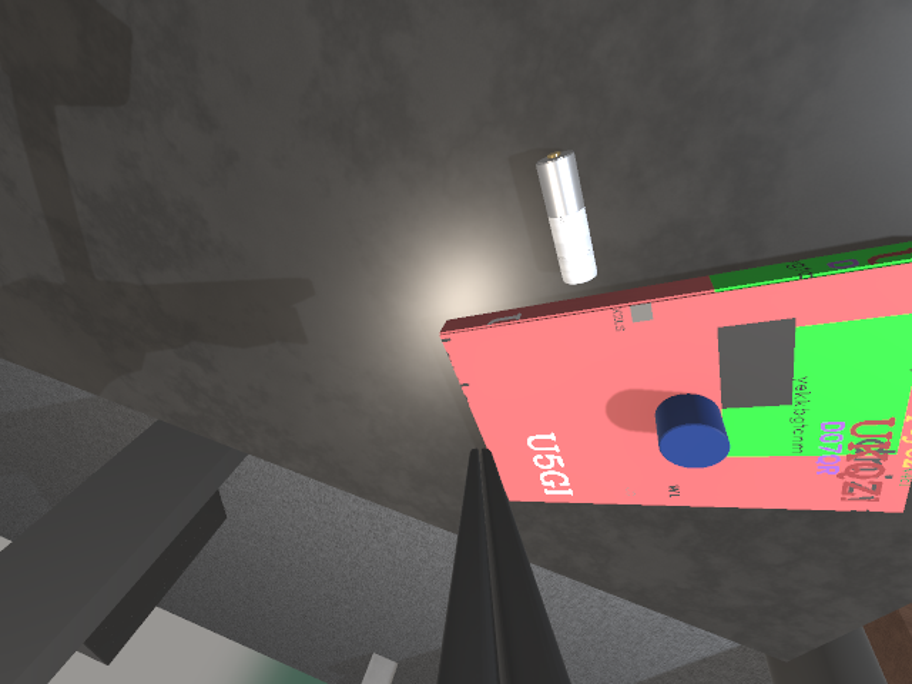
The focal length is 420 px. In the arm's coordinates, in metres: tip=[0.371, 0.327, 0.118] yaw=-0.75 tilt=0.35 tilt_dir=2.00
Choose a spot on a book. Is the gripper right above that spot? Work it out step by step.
Book: at (726, 342)
Spot straight below the gripper: (530, 293)
Offset right in the image ≈ 0.082 m
Offset up in the image ≈ -0.003 m
Image right, in the arm's axes = (cos(yaw), sin(yaw)) = (cos(-0.75), sin(-0.75)) = (0.732, -0.682)
Image up, in the arm's axes = (-sin(yaw), cos(yaw)) = (0.682, 0.732)
Move = offset right × image right + offset up × image up = 0.082 × (0.732, -0.682) + (-0.003) × (0.682, 0.732) = (0.058, -0.058) m
Target = tip + move = (0.371, 0.327) + (0.058, -0.058) = (0.429, 0.269) m
Distance to move = √(0.058² + (-0.058)²) = 0.082 m
Lined up (within 0.02 m)? 0.082 ≥ 0.02, so no
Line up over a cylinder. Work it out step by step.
Cylinder: at (691, 431)
Spot straight below the gripper: (530, 293)
Offset right in the image ≈ 0.077 m
Offset up in the image ≈ -0.035 m
Image right, in the arm's axes = (cos(yaw), sin(yaw)) = (cos(-0.75), sin(-0.75)) = (0.732, -0.682)
Image up, in the arm's axes = (-sin(yaw), cos(yaw)) = (0.682, 0.732)
Move = offset right × image right + offset up × image up = 0.077 × (0.732, -0.682) + (-0.035) × (0.682, 0.732) = (0.032, -0.078) m
Target = tip + move = (0.371, 0.327) + (0.032, -0.078) = (0.403, 0.249) m
Distance to move = √(0.032² + (-0.078)²) = 0.084 m
Lined up before moving (within 0.02 m)? 0.084 ≥ 0.02, so no
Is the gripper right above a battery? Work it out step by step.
Battery: at (567, 215)
Spot straight below the gripper: (530, 293)
Offset right in the image ≈ 0.013 m
Offset up in the image ≈ 0.043 m
Image right, in the arm's axes = (cos(yaw), sin(yaw)) = (cos(-0.75), sin(-0.75)) = (0.732, -0.682)
Image up, in the arm's axes = (-sin(yaw), cos(yaw)) = (0.682, 0.732)
Move = offset right × image right + offset up × image up = 0.013 × (0.732, -0.682) + 0.043 × (0.682, 0.732) = (0.039, 0.023) m
Target = tip + move = (0.371, 0.327) + (0.039, 0.023) = (0.410, 0.350) m
Distance to move = √(0.039² + 0.023²) = 0.045 m
Lined up (within 0.02 m)? 0.045 ≥ 0.02, so no
